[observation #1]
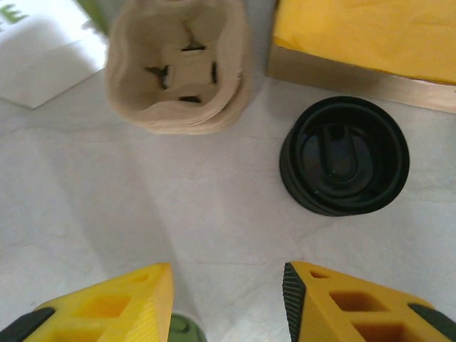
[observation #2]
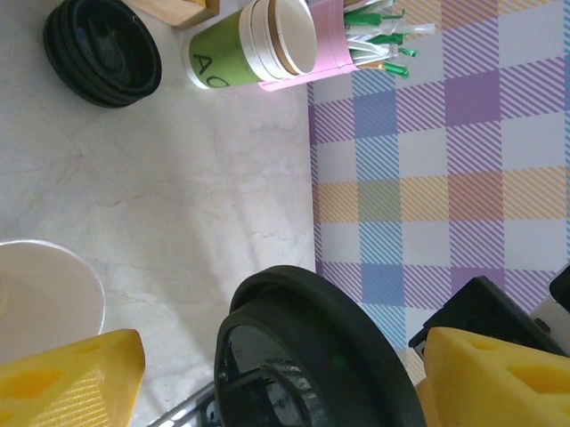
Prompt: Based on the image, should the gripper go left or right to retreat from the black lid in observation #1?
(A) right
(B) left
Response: (B) left

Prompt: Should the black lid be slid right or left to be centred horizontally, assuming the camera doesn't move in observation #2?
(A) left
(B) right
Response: (B) right

